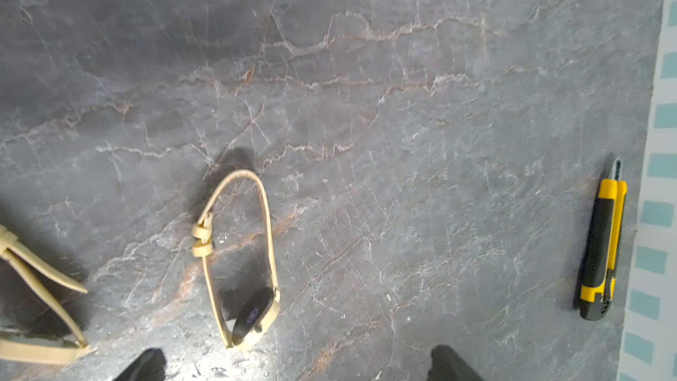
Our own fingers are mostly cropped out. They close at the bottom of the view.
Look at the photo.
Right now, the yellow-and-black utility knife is 405mm from the gripper tips.
